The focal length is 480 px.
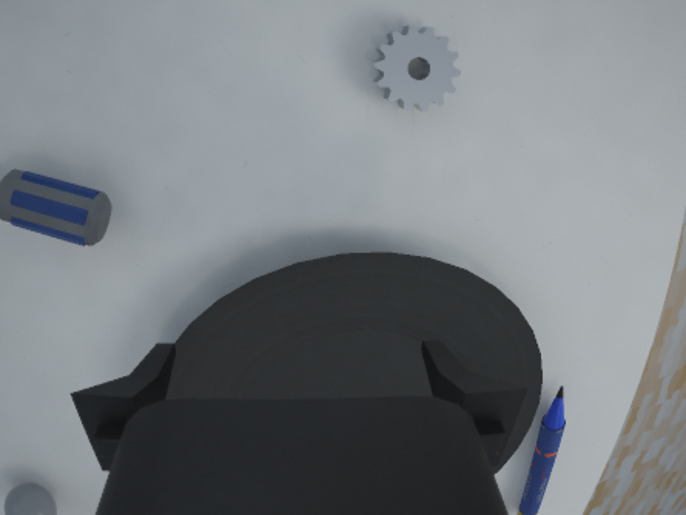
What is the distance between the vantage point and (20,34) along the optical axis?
0.152 metres

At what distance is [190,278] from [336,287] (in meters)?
0.067

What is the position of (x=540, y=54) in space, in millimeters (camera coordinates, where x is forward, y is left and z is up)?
(185, -88, 89)

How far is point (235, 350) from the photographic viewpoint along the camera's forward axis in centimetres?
21.7

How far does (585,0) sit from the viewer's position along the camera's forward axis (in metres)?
0.175

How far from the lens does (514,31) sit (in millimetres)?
180

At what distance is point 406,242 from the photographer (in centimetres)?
21.6

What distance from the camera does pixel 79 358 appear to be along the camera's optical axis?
0.727ft

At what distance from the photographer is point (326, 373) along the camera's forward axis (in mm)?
238

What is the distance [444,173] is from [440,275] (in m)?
0.045

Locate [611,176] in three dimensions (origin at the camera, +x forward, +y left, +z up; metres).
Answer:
(0.214, -0.137, 0.042)

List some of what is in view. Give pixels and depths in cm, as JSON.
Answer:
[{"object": "screwdriver", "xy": [39, 202], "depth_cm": 16.1}, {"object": "gear", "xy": [430, 74], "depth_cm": 17.5}, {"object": "ball", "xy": [30, 509], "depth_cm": 23.4}, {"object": "marker", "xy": [543, 460], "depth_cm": 28.2}, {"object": "plate", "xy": [356, 335], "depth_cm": 23.0}]

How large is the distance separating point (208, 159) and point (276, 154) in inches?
1.11

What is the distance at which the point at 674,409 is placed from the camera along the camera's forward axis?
1.277 m

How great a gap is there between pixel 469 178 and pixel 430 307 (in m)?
0.062
